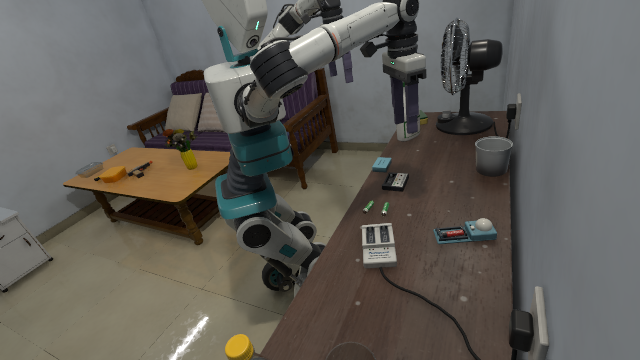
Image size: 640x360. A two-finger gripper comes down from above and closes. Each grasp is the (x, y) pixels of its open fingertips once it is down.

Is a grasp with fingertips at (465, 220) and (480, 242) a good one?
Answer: Yes

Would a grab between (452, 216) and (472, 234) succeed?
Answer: No

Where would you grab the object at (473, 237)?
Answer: [[460, 222], [480, 242]]

